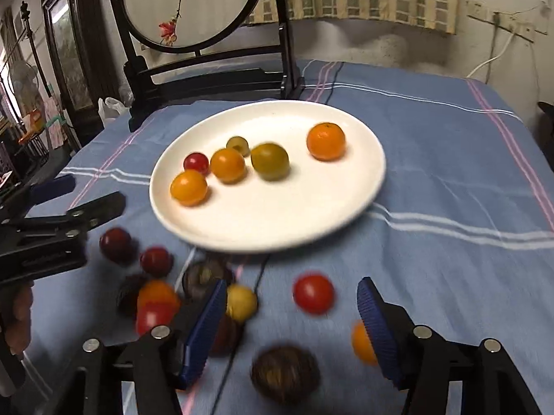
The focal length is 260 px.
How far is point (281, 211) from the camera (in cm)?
24.6
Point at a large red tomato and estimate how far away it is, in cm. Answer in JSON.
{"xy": [313, 290], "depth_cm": 16.8}
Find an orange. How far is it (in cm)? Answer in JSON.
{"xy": [327, 143], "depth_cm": 27.0}
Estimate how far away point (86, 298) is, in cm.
19.7
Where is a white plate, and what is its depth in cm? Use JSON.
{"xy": [249, 216], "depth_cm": 24.4}
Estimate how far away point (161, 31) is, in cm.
33.8
